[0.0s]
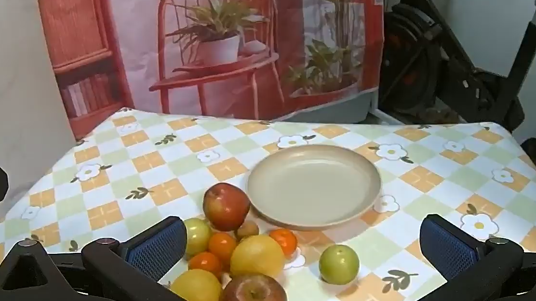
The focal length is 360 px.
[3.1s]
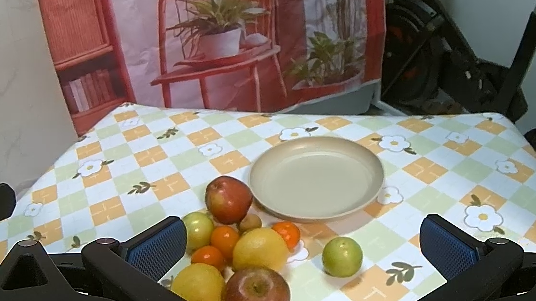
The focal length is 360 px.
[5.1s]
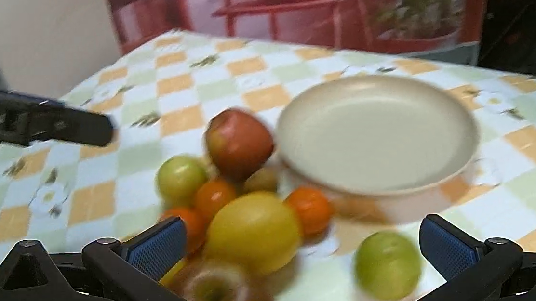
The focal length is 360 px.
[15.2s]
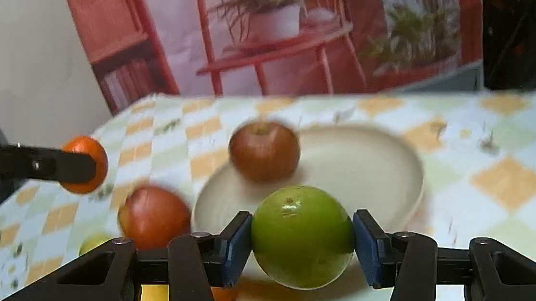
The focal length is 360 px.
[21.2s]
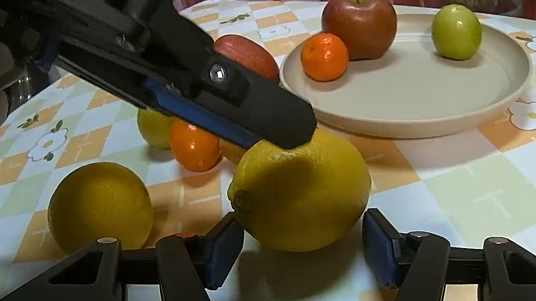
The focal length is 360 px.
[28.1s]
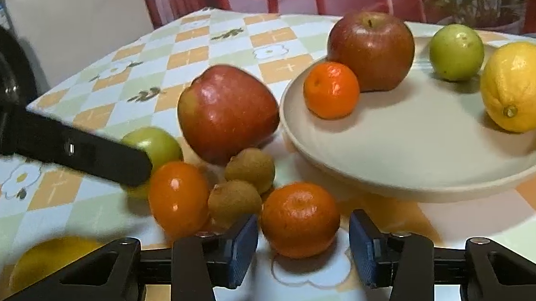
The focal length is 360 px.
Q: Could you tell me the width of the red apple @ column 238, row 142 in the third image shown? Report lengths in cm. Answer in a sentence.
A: Side to side, the width of the red apple @ column 238, row 142 in the third image shown is about 5.6 centimetres.
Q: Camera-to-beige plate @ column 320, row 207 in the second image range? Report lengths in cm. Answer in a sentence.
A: The beige plate @ column 320, row 207 in the second image is at a depth of 48.6 centimetres.
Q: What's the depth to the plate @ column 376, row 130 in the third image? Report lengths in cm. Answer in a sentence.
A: The plate @ column 376, row 130 in the third image lies at roughly 36.4 centimetres from the camera.
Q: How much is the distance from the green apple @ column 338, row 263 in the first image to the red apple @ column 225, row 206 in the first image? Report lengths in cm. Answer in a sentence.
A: The direct distance between the green apple @ column 338, row 263 in the first image and the red apple @ column 225, row 206 in the first image works out to 15.9 centimetres.
